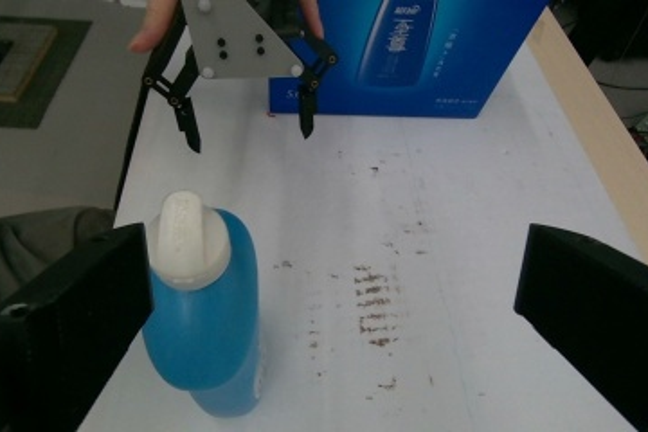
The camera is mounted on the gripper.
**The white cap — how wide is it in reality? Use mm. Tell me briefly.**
About 33 millimeters across.

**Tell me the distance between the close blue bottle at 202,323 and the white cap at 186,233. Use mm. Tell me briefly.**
Roughly 40 millimeters in a straight line.

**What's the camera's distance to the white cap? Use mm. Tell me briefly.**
144 millimeters.

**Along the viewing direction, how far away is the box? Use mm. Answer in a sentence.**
It's roughly 380 millimeters from the lens.

